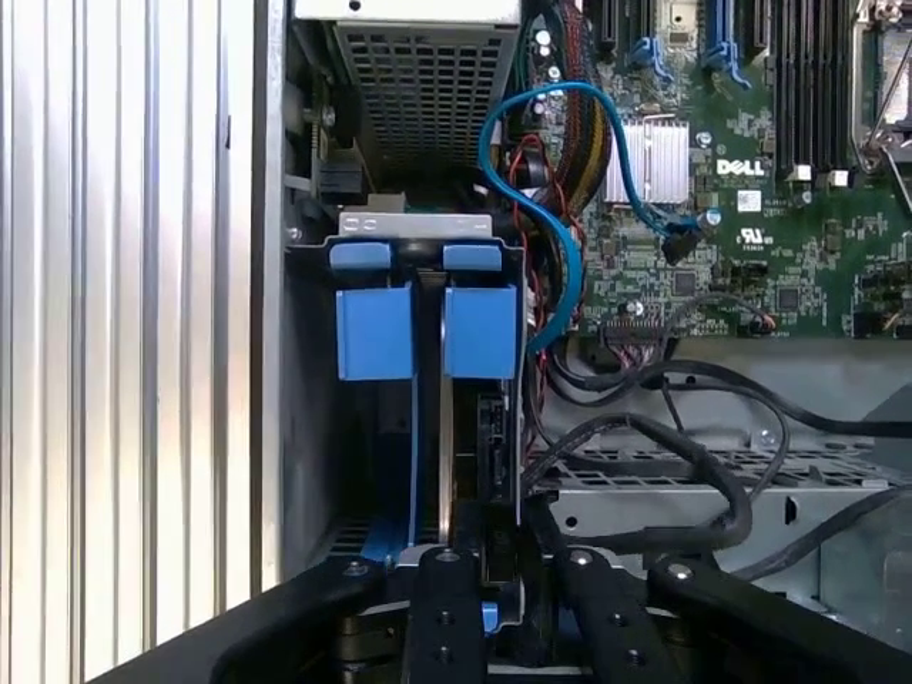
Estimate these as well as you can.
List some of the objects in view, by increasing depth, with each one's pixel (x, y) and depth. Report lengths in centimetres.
1. silver heatsink: [428, 77]; 18.4 cm
2. black cable: [801, 547]; 21.3 cm
3. black cable: [771, 472]; 22.6 cm
4. black cable: [547, 257]; 23.0 cm
5. silver heatsink: [659, 150]; 29.7 cm
6. black cable: [650, 371]; 29.8 cm
7. corrugated metal panel: [130, 513]; 30.4 cm
8. green motherboard: [828, 252]; 30.9 cm

